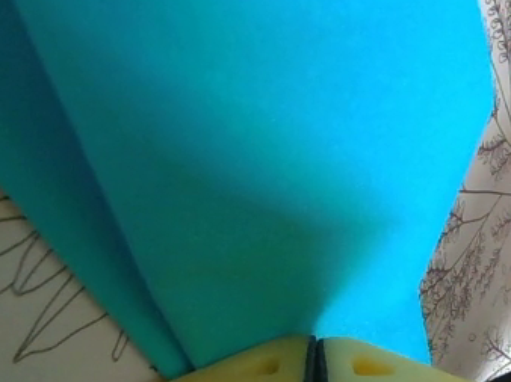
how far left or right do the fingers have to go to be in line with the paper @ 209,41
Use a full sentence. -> Relative to the jaws, the side-to-side position of the paper @ 209,41 is 1.3 centimetres to the left.
